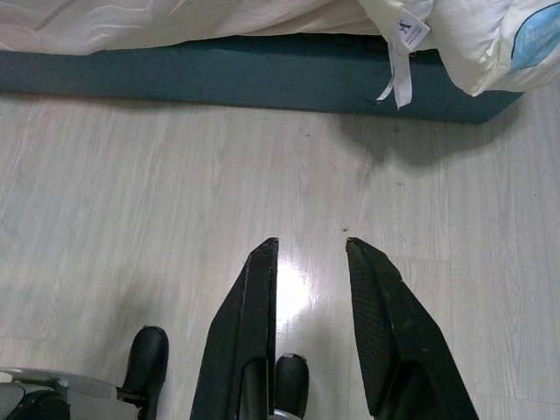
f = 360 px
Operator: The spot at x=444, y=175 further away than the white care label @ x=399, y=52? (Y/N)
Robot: Y
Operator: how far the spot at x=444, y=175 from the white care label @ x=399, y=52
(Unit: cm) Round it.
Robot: Somewhere around 38 centimetres.
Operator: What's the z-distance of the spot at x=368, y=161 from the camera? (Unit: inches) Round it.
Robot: About 29 inches.
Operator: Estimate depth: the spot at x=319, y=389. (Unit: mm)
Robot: The camera is 613 millimetres from the spot at x=319, y=389.
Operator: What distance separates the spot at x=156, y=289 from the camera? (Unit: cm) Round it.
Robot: Its depth is about 67 centimetres.
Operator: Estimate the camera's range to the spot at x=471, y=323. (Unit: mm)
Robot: Roughly 641 millimetres.
